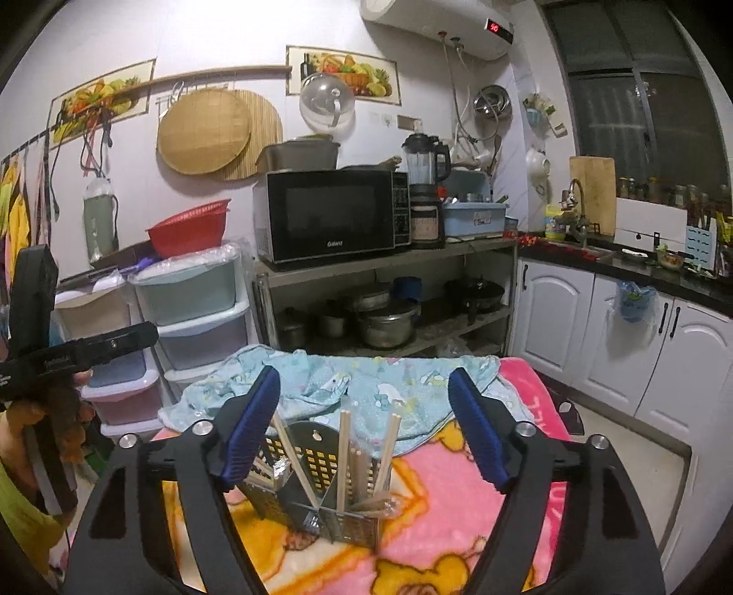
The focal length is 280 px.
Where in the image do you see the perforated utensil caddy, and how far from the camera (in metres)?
[316, 481], 0.318 metres

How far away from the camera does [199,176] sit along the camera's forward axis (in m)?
0.87

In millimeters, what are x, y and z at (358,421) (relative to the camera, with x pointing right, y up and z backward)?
(-9, -211, -459)

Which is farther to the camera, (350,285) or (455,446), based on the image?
(350,285)

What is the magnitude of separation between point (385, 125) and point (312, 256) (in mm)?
850

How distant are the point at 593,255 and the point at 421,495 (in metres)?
1.21

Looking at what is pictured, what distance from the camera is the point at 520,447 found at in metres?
0.07

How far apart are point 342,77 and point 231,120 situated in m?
0.57

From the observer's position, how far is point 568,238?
4.595 ft

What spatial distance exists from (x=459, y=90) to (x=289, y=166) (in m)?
1.32

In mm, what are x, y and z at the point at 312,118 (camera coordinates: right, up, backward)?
(-220, 774, -1004)

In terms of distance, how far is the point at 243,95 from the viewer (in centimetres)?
82.2

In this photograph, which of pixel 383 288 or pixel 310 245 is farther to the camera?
pixel 383 288

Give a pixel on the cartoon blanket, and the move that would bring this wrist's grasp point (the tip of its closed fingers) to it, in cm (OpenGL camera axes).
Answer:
[458,517], offset (12.7, -25.8, -15.0)

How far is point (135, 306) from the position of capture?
651 mm

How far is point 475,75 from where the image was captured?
4.294 ft

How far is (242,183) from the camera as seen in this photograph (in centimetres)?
95.8

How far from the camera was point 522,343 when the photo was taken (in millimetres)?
1342
